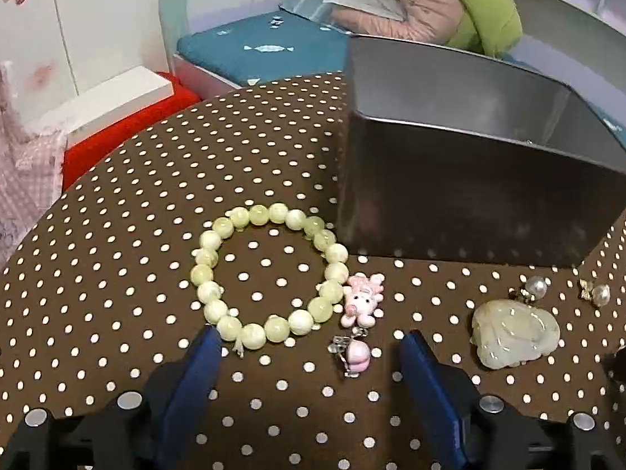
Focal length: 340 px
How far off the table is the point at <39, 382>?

0mm

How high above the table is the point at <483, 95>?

44mm

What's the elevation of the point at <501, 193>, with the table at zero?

45mm

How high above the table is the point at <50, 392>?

0mm

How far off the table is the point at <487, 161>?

58mm

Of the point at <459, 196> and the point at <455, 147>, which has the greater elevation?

the point at <455, 147>

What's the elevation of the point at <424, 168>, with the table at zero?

51mm

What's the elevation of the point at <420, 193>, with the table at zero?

39mm

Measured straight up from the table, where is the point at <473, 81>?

52mm

